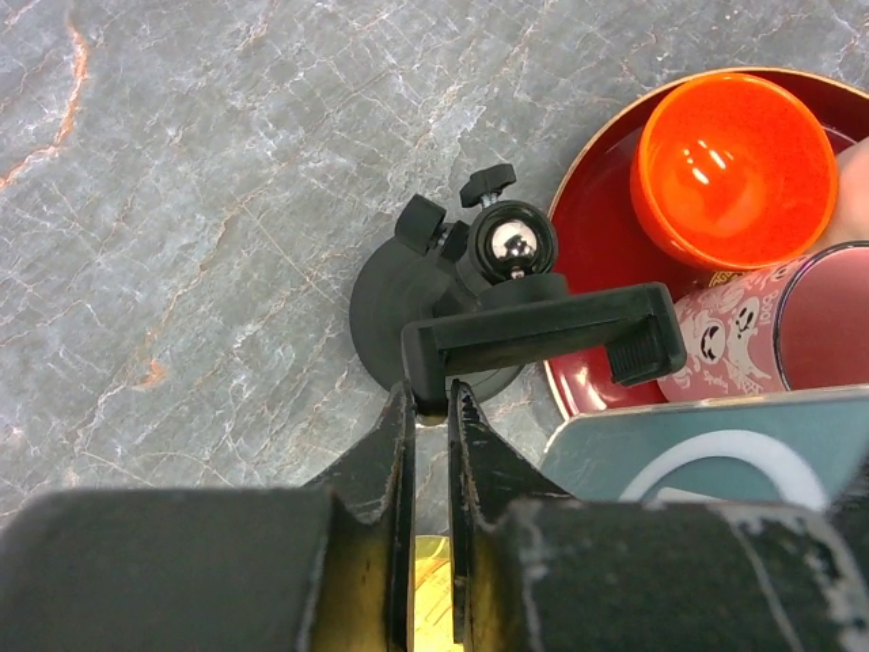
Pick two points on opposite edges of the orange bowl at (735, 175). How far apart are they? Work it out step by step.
Physical size ≈ 11.4 cm
Edges: (632, 171), (837, 171)
Apparent size = 837 − 632 = 205 px
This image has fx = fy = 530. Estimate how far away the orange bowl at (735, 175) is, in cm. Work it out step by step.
Depth = focal length × physical size ÷ apparent size = 530 × 11.4 ÷ 205 = 29.5 cm
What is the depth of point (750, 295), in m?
0.240
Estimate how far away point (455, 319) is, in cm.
13.5
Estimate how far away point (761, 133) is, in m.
0.303
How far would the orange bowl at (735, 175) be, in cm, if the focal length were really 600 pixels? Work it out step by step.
Depth = focal length × physical size ÷ apparent size = 600 × 11.4 ÷ 205 = 33.4 cm
